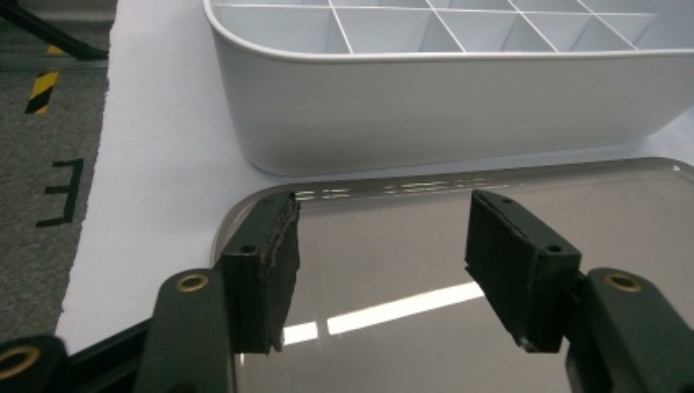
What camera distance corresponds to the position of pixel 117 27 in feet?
0.816

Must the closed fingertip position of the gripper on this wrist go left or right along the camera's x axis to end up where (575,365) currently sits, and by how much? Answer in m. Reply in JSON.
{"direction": "right", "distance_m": 0.033}

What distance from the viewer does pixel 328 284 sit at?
15.8 centimetres

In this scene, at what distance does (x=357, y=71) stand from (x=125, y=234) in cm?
12.5

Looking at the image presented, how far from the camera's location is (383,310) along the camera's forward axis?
155 millimetres

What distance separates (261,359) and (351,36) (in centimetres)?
17.4

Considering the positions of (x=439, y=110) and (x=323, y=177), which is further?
(x=323, y=177)

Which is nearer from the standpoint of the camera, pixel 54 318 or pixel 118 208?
pixel 118 208

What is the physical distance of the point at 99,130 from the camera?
3.230 ft

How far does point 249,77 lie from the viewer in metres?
0.135

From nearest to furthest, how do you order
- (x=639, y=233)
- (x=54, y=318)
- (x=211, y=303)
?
(x=211, y=303) → (x=639, y=233) → (x=54, y=318)

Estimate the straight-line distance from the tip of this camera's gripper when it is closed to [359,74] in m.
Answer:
0.055

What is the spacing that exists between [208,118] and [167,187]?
5.3 centimetres

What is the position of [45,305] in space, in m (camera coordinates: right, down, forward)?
(-0.612, 0.219, 0.711)

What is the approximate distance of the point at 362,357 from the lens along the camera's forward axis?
14.2 cm

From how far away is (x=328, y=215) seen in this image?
0.180 metres

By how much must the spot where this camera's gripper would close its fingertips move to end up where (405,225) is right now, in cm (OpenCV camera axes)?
(1.9, 1.3, 7.2)

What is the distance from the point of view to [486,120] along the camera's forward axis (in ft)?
0.599

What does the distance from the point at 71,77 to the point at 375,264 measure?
1.318 metres

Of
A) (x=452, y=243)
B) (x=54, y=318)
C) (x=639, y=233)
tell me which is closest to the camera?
(x=452, y=243)

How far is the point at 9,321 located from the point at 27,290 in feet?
0.202

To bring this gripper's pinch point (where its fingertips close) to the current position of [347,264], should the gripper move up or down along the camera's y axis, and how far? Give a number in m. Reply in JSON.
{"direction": "down", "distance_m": 0.030}

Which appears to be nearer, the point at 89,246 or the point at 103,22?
the point at 89,246

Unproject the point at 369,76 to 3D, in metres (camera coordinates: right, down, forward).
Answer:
(0.008, -0.047, 0.139)

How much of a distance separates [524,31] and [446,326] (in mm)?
186

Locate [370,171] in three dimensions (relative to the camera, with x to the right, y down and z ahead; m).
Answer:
(0.013, -0.014, 0.199)

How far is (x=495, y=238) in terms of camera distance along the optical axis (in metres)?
0.087
